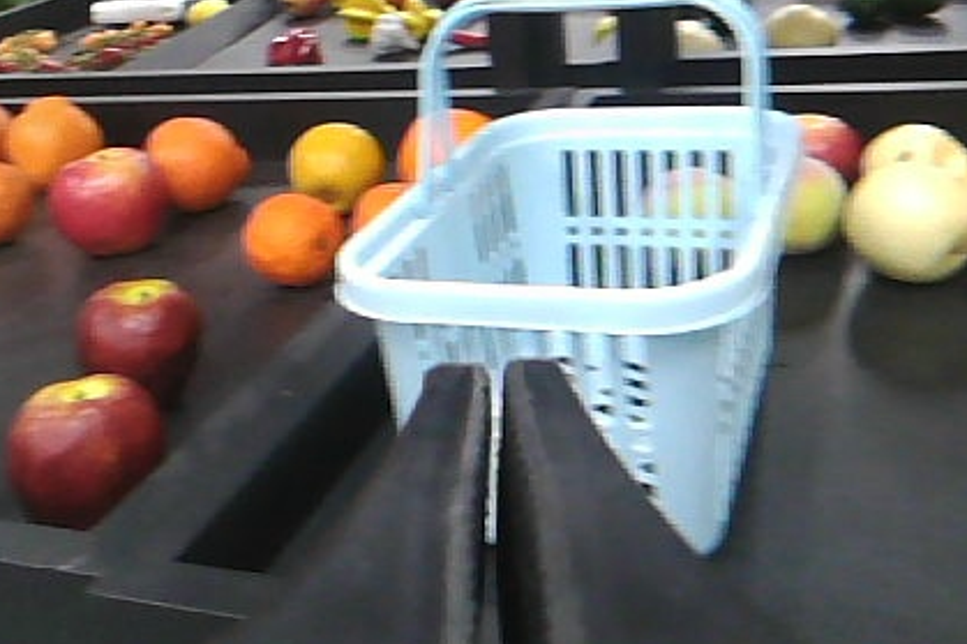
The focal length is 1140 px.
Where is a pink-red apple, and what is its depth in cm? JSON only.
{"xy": [139, 324], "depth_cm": 70.3}
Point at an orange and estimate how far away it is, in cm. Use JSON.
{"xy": [294, 231], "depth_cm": 87.0}
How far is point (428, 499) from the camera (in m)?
0.09
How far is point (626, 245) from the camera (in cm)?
73.8
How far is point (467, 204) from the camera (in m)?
0.67
